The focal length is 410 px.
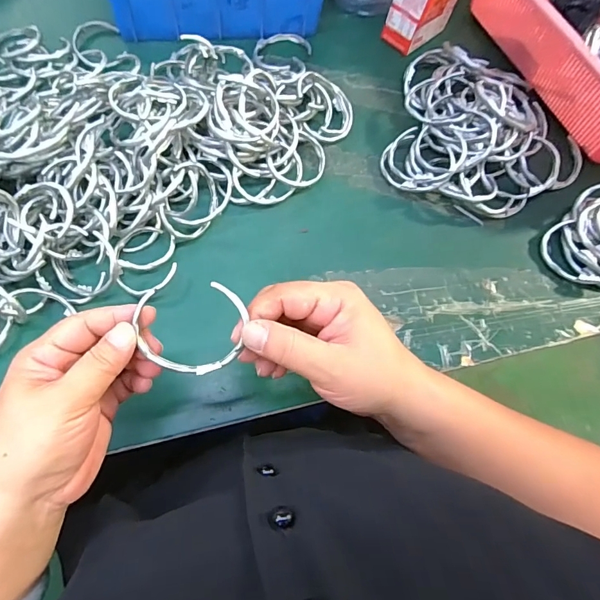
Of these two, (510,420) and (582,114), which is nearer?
(510,420)

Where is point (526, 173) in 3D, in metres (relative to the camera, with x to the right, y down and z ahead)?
(0.212, -0.123, 0.416)

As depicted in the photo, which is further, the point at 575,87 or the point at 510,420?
the point at 575,87

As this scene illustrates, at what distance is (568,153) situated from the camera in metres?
0.432

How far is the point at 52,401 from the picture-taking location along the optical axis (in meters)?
0.193

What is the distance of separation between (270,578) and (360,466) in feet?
0.261

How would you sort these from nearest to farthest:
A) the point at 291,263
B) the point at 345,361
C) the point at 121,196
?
1. the point at 345,361
2. the point at 121,196
3. the point at 291,263

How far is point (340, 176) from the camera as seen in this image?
404mm

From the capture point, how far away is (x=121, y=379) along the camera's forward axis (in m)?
0.259

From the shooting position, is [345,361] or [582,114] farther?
[582,114]

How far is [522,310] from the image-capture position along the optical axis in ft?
1.264

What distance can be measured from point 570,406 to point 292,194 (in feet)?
3.546

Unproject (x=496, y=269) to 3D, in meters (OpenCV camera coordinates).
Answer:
(0.173, -0.029, 0.394)

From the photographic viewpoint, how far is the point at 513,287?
15.41 inches

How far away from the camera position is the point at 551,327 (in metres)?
0.385

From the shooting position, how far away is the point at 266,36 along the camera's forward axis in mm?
445

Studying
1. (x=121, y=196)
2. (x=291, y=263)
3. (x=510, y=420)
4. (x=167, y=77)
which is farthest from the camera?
(x=167, y=77)

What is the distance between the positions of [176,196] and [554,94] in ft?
1.287

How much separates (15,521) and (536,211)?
1.540 feet

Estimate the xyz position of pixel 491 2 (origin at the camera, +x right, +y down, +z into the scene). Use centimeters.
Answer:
(20.2, -32.2, 45.9)

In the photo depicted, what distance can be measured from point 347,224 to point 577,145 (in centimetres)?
24.7

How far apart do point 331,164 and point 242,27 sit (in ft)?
0.631

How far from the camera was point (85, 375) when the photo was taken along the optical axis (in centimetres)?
20.4
